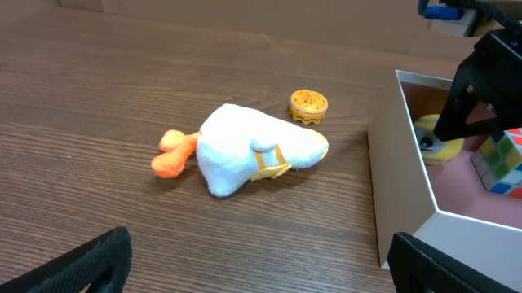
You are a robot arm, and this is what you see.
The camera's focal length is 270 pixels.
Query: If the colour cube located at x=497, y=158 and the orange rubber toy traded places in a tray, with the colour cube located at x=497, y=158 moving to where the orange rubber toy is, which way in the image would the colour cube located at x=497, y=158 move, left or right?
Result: left
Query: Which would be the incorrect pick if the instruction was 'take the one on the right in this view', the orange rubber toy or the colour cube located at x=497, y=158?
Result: the orange rubber toy
